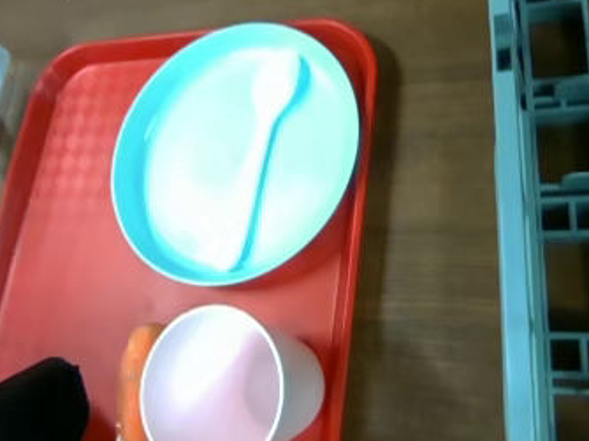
Query: If the gripper was sweeping leftward in the camera view to line up with the pink cup and stopped now, which describes its error, stopped short or overshot?
Result: stopped short
Query: Turn this photo upside down. Is the gripper then to the right or left of the pink cup?
Result: left
Query: If an object sitting exactly at the photo's centre swapped places with the light blue plate at pixel (190, 120), which way would that object move, left or right?
Result: left
Query: Hit the light blue plate at pixel (190, 120) sideways toward the farthest side edge of the frame. Which way is that, left or right?
Result: right
